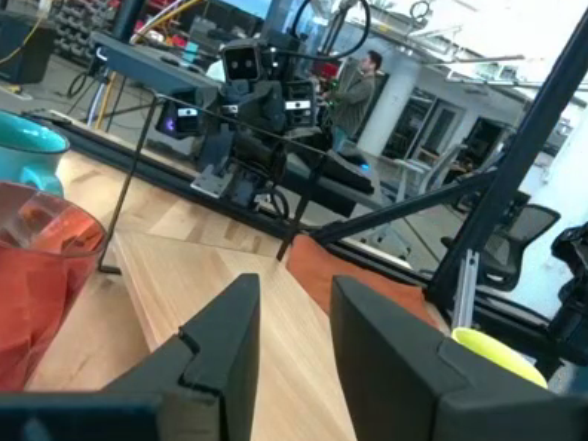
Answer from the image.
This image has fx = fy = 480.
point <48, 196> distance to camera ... 278 millimeters.
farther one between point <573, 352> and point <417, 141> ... Point <417, 141>.
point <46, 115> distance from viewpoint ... 768 millimeters.
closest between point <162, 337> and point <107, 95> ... Point <162, 337>.
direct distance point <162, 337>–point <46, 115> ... 599 millimeters.
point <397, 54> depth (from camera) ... 4749 millimeters.
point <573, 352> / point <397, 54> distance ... 4324 millimeters.
